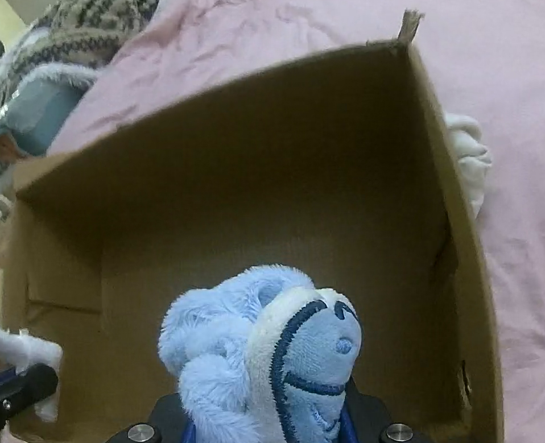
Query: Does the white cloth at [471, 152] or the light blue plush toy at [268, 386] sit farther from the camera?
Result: The white cloth is farther.
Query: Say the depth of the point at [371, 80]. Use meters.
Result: The depth is 0.16m.
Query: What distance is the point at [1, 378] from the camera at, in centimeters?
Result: Close to 14cm.
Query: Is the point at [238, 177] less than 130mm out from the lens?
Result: No.
